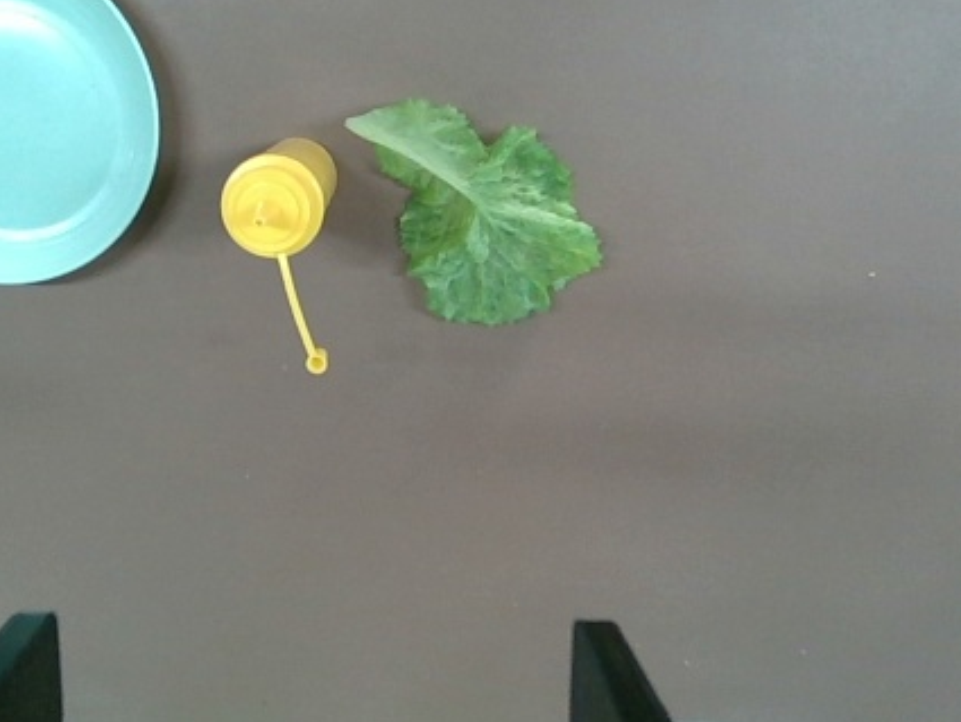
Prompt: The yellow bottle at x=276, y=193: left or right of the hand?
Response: Left

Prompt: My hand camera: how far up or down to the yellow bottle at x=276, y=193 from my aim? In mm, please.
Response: Up 89 mm

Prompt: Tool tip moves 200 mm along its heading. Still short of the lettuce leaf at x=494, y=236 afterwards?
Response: Yes

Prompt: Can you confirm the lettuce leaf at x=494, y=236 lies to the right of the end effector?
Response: Yes

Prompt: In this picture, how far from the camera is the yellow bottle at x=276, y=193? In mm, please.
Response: Around 390 mm

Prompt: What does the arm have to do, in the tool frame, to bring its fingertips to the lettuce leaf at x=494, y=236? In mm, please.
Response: Right 83 mm, then up 68 mm, then forward 375 mm

